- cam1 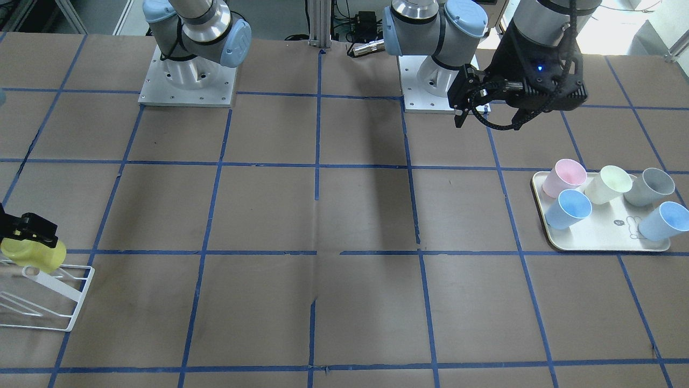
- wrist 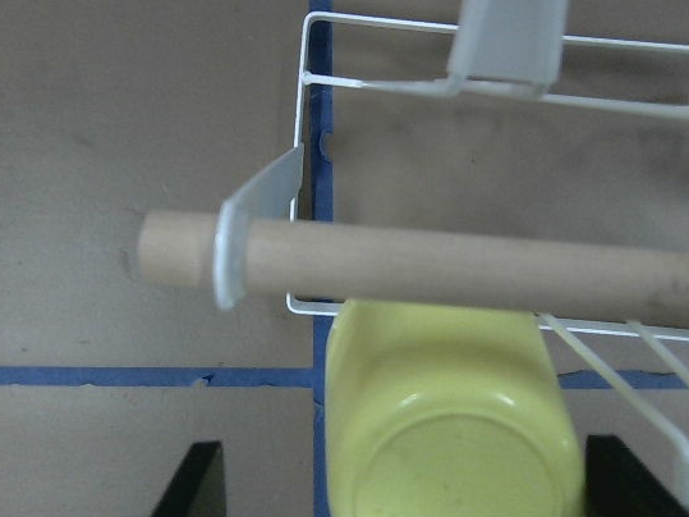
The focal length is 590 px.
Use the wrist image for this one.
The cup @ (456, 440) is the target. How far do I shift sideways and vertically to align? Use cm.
Move 0.9 centimeters right and 1.9 centimeters up.
